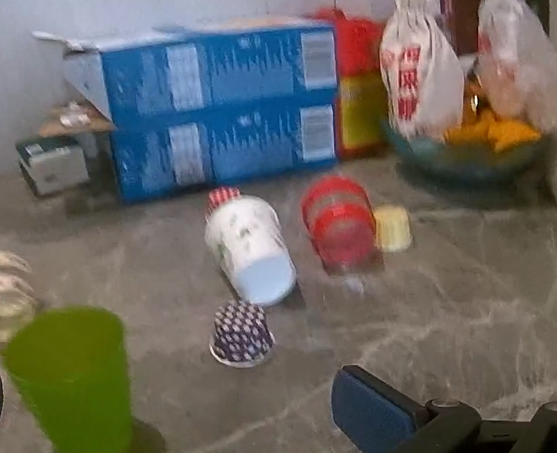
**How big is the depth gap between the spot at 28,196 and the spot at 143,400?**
384 millimetres.

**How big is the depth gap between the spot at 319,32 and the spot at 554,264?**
193 millimetres.

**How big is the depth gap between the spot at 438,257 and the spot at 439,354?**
125 millimetres.

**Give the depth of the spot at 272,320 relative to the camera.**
419 millimetres.

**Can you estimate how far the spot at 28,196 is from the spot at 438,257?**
585 millimetres.

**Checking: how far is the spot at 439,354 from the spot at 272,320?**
138 millimetres.

